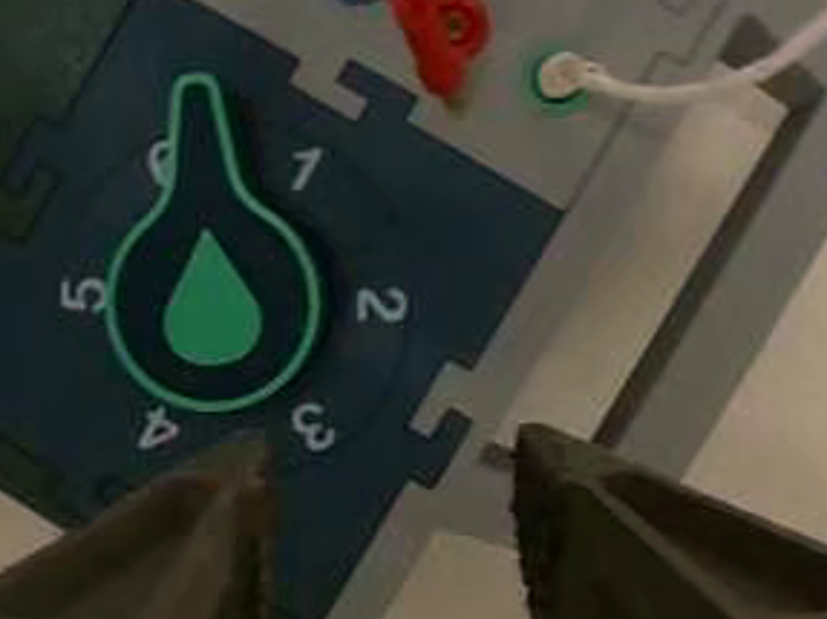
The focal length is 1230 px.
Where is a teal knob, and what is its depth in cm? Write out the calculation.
Pixel: (208, 289)
Opposite edges: (108, 301), (272, 211)
Apparent span = √((272 − 108)² + (301 − 211)²) = 187 px
True span ≈ 3.6 cm
Depth = focal length × true span / apparent span = 1230 × 3.6 / 187 = 23.7 cm
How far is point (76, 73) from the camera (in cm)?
25.8
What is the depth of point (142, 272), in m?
0.23
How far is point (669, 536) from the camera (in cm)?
10.3
